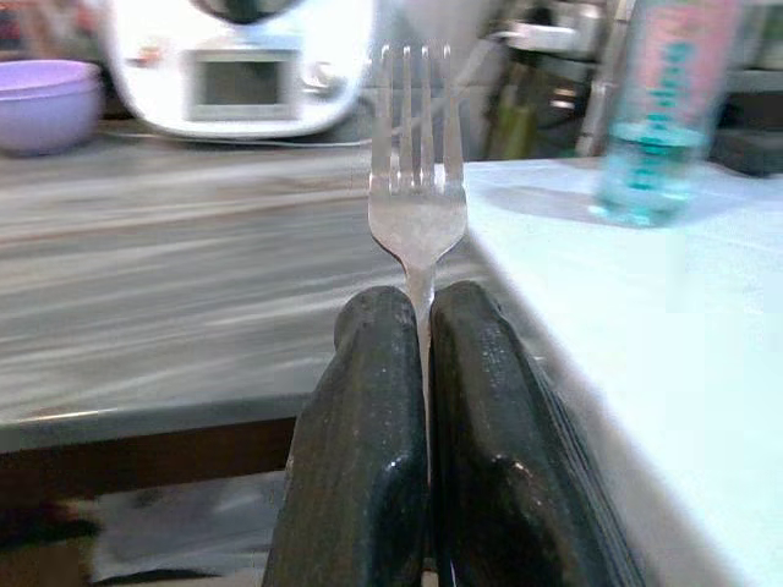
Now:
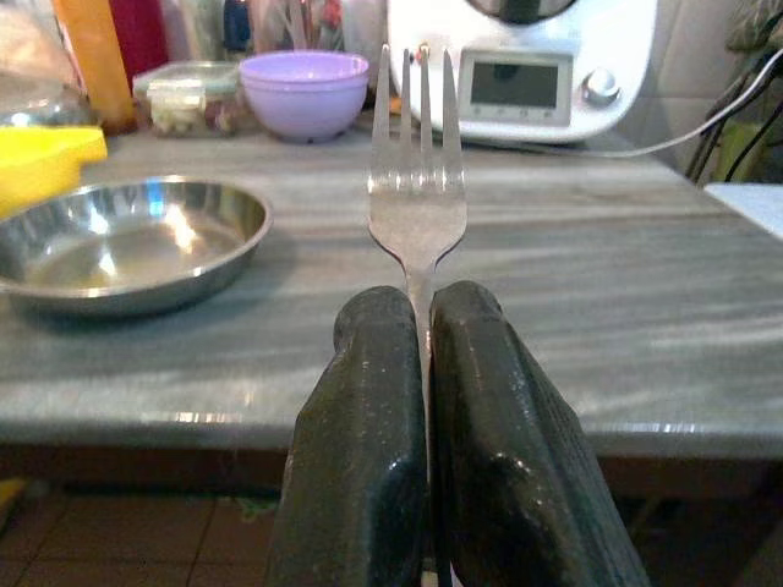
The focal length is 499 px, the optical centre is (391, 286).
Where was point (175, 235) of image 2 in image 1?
out of view
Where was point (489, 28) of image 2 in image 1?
[213, 28]
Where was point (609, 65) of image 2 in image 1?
[331, 58]
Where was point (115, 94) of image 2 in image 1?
out of view
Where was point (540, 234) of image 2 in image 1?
[205, 227]
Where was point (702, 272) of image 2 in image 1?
[334, 248]
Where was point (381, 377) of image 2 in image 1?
on the gripper
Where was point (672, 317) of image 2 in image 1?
[262, 294]
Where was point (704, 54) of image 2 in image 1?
[474, 43]
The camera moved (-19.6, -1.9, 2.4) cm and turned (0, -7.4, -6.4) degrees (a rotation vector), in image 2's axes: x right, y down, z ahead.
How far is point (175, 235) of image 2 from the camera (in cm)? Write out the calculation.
Match in image 1: out of view, so can't triangulate
Depth by eye ≈ 33.0 cm
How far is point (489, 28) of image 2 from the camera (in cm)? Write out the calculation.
Match in image 1: (213, 28)
Lens distortion: small
Corrected for the turn = (213, 28) rotated by (0, 7.4, 6.4) degrees = (311, 22)
Parallax in x = 311 − 489 = -178 px
Pixels from centre = 311 − 391 = -80 px
Depth = (focal length × move right − pixels from centre × move ahead) / parallax = (499 × (-19.6) − (-80) × 2.4) / (-178) = (-9780.4 − (-192)) / (-178) = -9588.4 / (-178) = 53.9 cm
